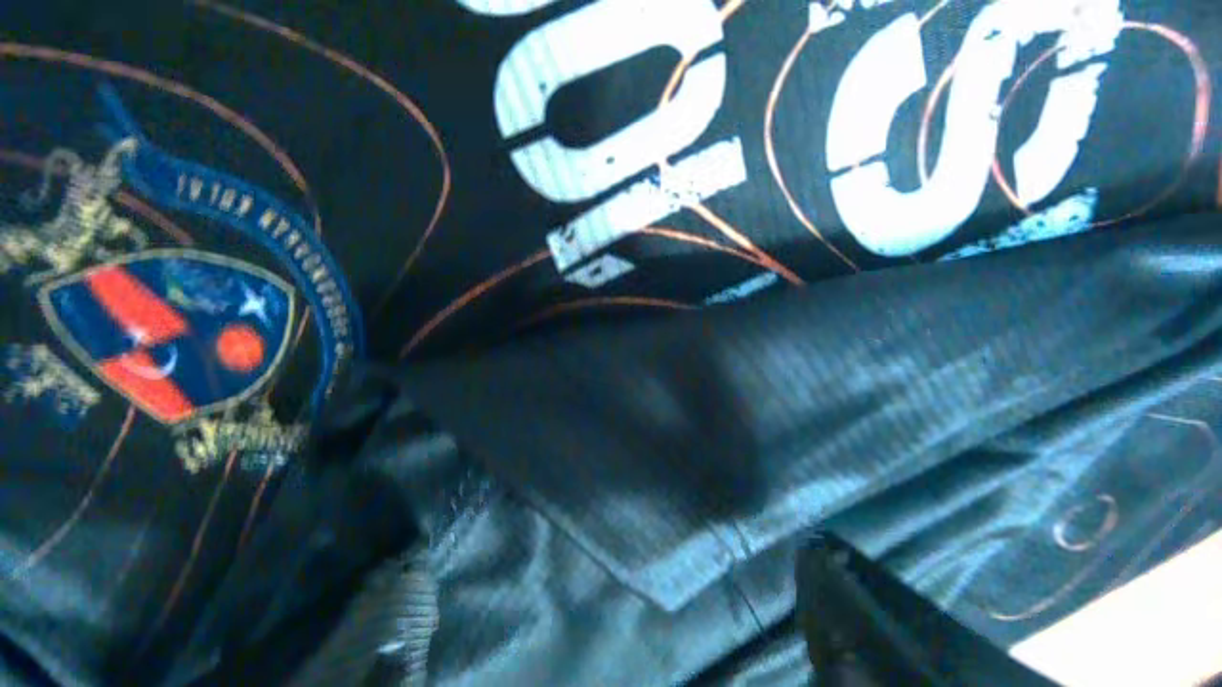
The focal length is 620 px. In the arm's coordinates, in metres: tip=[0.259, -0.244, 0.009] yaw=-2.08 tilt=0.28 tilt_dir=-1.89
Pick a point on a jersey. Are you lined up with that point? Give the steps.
Jersey: at (631, 420)
Spot straight below the gripper: (608, 565)
Error right in the image ~ 0.005 m
Error up in the image ~ 0.022 m
Image right, in the arm's axes = (cos(yaw), sin(yaw)) = (cos(-2.08), sin(-2.08)) = (-0.487, -0.873)
Image up, in the arm's axes = (-sin(yaw), cos(yaw)) = (0.873, -0.487)
Move = error right * image right + error up * image up = 0.005 * (-0.487, -0.873) + 0.022 * (0.873, -0.487) = (0.017, -0.015) m
Target = tip + move = (0.259, -0.244) + (0.017, -0.015) = (0.276, -0.259) m
Length of the move = sqrt(0.017**2 + (-0.015)**2) = 0.023 m
Lined up (within 0.02 m)? 0.023 >= 0.02, so no
